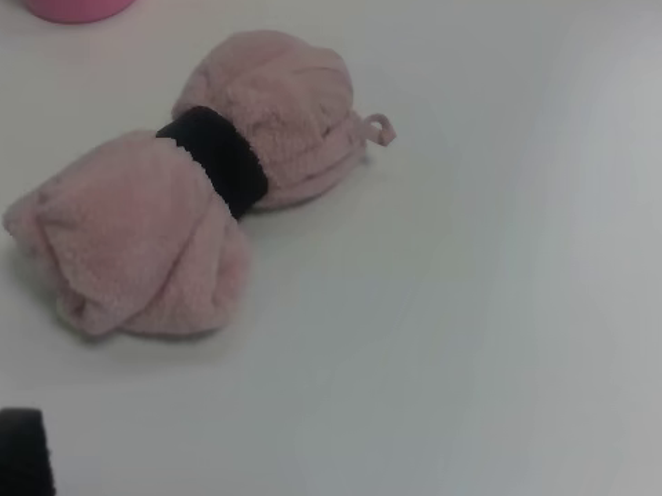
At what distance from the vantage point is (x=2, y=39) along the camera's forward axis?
563mm

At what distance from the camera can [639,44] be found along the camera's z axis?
1.797 ft

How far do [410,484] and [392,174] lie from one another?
185 millimetres

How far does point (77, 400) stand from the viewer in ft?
1.334

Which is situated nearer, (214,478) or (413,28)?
(214,478)

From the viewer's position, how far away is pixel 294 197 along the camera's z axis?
1.497 ft

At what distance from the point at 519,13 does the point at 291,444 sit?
1.118 ft

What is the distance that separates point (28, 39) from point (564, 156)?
35.1 centimetres

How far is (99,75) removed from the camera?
0.541 meters

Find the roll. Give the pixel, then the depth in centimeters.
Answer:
(192, 181), 39.9 centimeters

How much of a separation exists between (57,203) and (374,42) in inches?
10.33

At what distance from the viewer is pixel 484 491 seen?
372mm

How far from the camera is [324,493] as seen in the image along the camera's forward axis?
37.5 cm

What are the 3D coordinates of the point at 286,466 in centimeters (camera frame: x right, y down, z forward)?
(-2.0, 10.0, 38.3)

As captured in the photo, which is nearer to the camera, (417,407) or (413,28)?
(417,407)

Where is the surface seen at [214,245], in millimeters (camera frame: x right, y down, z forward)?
(-55, -1, 403)

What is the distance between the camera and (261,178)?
1.416 feet
